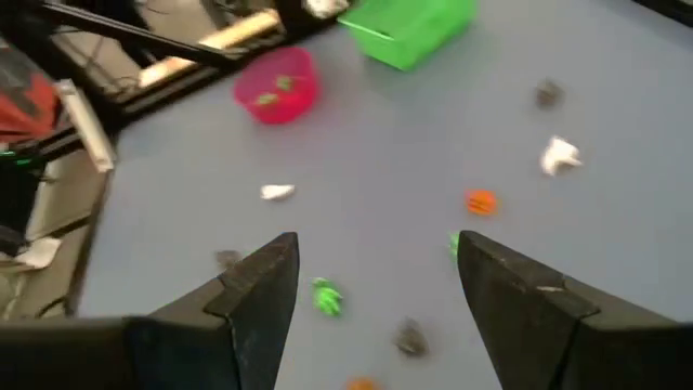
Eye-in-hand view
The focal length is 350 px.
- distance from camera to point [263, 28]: 62.9 cm
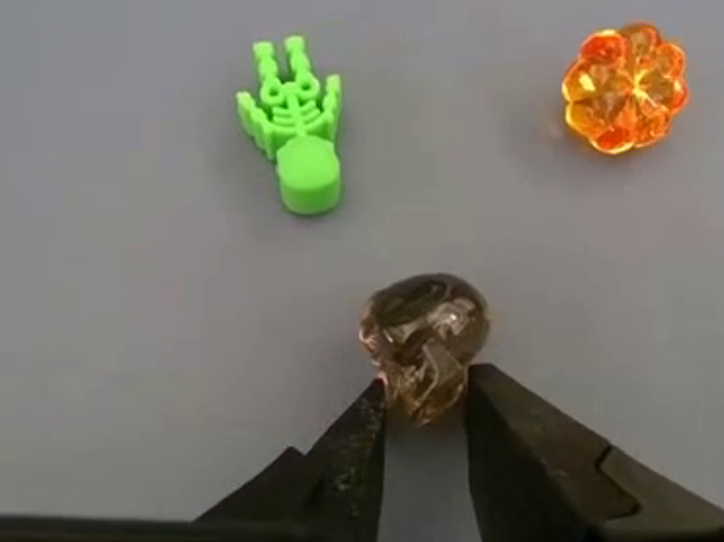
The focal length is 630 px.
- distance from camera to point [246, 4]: 13.8 cm
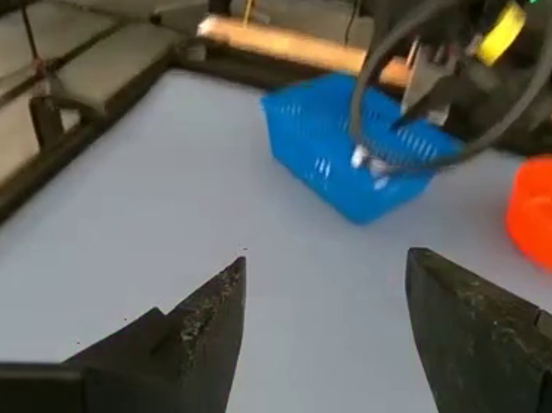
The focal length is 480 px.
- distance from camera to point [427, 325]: 9.2 cm
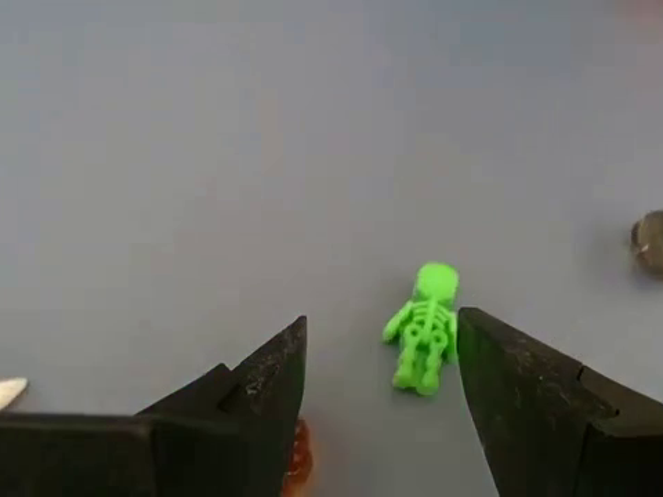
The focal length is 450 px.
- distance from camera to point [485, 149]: 16.7 cm
